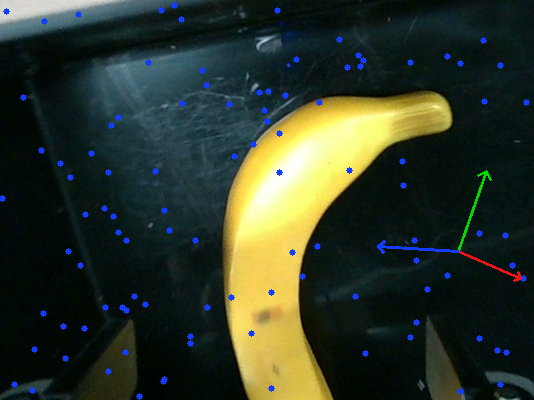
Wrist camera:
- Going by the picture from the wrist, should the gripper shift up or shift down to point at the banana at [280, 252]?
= up
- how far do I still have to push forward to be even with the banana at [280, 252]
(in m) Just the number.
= 0.029
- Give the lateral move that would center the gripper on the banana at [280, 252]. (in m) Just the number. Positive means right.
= -0.003
